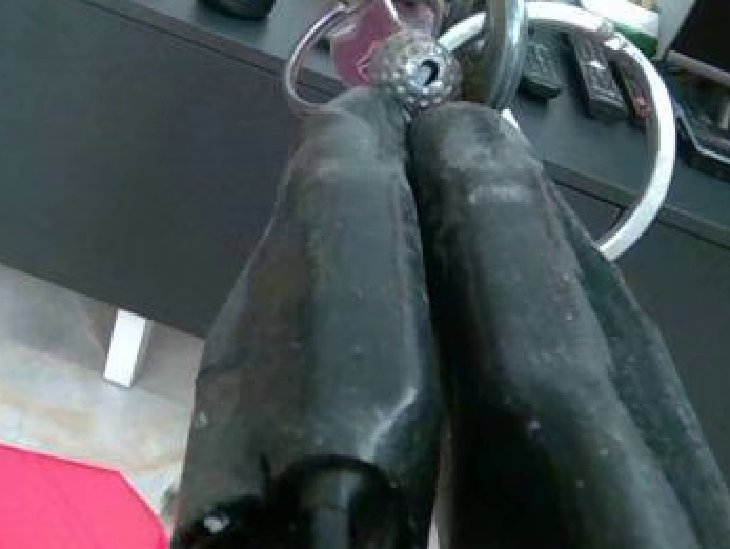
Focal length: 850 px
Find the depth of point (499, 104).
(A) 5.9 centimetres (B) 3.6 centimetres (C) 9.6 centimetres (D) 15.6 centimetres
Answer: (C)
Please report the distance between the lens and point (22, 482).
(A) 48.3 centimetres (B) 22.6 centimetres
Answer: (A)
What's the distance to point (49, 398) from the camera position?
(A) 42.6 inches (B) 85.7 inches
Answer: (A)
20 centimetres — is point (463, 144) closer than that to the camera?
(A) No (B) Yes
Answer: (B)
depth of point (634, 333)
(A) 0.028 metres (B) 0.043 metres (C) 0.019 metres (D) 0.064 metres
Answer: (D)
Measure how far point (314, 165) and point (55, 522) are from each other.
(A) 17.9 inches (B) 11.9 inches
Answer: (A)
